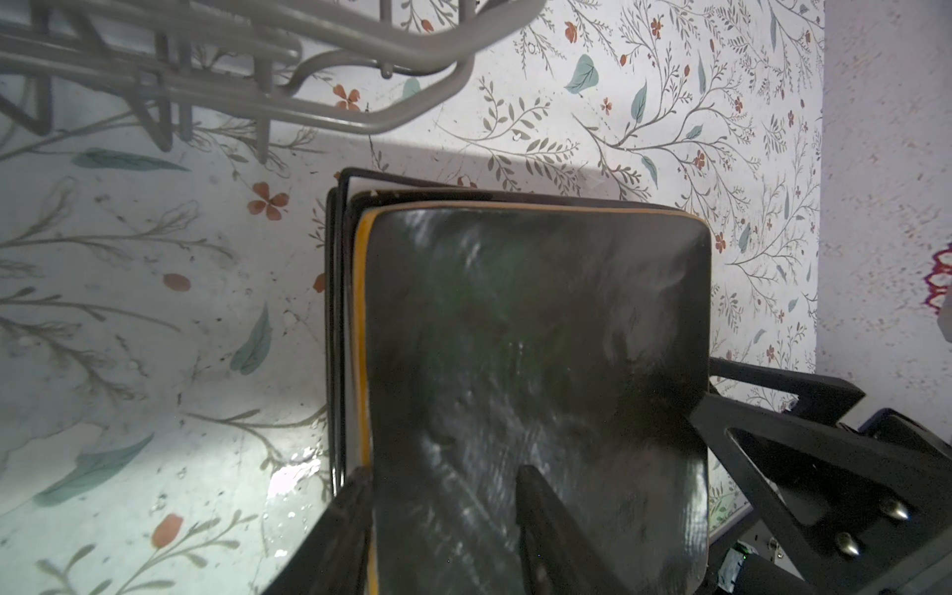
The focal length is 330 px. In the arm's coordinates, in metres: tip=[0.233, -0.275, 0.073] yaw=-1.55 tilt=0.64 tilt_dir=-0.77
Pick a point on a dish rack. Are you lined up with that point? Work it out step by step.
Dish rack: pixel (249, 100)
Spot straight below the gripper: (421, 461)
Error right in the picture ≈ -0.046 m
Error up in the picture ≈ 0.121 m
Picture right, in the arm's axes = (cos(yaw), sin(yaw)) = (cos(-1.55), sin(-1.55)) = (0.021, -1.000)
Picture up, in the arm's axes = (-sin(yaw), cos(yaw)) = (1.000, 0.021)
Move = error right × picture right + error up × picture up = -0.046 × (0.021, -1.000) + 0.121 × (1.000, 0.021) = (0.120, 0.049) m
Goal = tip + move = (0.233, -0.275) + (0.120, 0.049) = (0.353, -0.226) m
Length of the move = √(0.120² + 0.049²) = 0.130 m
Lined up (within 0.02 m)? 0.130 ≥ 0.02, so no
